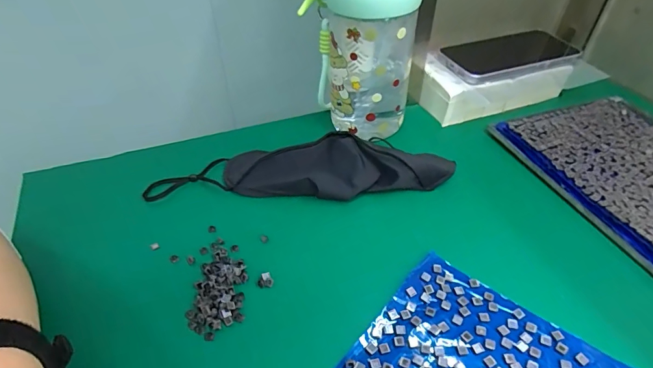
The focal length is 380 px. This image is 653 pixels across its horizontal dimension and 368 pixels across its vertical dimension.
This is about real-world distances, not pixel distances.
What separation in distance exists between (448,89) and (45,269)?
1.406 feet

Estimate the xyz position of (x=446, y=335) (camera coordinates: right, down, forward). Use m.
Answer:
(0.082, 0.104, 0.257)

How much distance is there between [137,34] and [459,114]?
0.48m

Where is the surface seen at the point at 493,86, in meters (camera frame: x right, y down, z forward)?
(0.185, -0.107, 0.438)

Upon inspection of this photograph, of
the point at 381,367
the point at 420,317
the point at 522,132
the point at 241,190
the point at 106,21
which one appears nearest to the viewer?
the point at 381,367

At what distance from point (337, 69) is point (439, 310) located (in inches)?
9.40

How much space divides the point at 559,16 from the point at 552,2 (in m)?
0.03

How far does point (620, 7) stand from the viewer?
476mm

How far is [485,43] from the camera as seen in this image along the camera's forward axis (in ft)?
1.58

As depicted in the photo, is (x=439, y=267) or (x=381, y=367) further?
(x=439, y=267)

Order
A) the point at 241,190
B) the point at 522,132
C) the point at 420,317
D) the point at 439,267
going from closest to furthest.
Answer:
1. the point at 420,317
2. the point at 439,267
3. the point at 241,190
4. the point at 522,132

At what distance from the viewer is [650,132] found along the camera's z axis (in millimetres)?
412

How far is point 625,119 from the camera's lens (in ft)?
1.41

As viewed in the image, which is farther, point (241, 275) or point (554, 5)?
point (554, 5)

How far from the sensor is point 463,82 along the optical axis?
430 mm

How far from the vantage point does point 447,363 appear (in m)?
0.24

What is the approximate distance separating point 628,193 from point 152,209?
43.2 cm

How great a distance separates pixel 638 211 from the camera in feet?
1.08

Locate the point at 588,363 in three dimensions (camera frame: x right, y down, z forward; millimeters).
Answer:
(167, 115, 243)

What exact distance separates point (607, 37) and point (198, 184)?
51.9 cm

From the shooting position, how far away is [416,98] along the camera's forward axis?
471 mm

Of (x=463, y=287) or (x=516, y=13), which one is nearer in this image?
(x=463, y=287)

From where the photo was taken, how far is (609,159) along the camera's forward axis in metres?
0.38
